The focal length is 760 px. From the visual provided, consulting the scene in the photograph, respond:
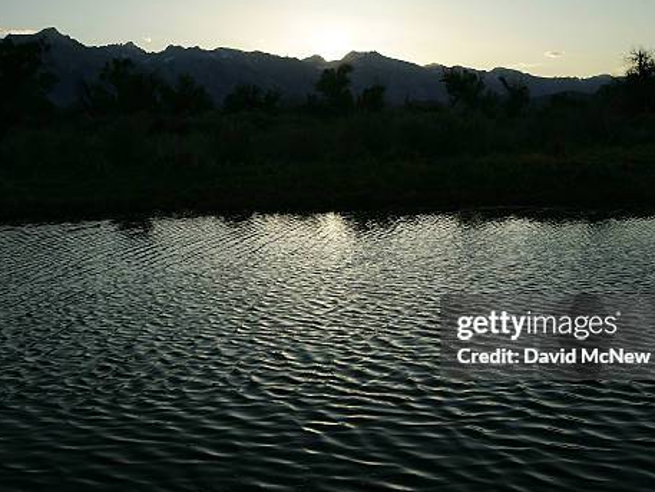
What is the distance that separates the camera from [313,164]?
64.6 meters

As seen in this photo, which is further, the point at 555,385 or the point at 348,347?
the point at 348,347

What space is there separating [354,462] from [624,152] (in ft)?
191

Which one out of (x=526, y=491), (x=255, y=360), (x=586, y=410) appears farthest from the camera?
(x=255, y=360)

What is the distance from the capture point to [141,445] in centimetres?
1426

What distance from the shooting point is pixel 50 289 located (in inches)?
1125

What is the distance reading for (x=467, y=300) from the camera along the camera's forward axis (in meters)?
24.4

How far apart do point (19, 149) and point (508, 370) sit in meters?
60.4

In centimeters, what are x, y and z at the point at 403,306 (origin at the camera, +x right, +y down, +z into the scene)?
(242, 191, 2414)

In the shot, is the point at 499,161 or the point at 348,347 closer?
the point at 348,347

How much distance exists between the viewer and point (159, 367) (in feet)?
61.9

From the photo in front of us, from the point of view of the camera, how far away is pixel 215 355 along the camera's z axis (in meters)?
19.8

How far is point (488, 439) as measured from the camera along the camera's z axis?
13867 millimetres

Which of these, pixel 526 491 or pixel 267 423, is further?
pixel 267 423

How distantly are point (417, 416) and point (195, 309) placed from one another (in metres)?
11.4

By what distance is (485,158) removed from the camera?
6301cm

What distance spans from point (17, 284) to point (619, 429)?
2326 cm

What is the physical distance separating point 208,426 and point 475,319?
32.6ft

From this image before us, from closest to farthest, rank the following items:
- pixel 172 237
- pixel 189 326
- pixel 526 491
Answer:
pixel 526 491
pixel 189 326
pixel 172 237

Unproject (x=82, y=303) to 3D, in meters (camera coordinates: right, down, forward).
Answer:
(-8.25, 1.93, 26.07)

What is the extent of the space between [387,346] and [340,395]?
367 centimetres

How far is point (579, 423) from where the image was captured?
47.2ft

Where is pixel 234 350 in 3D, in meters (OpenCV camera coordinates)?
(-2.43, 2.74, 20.09)
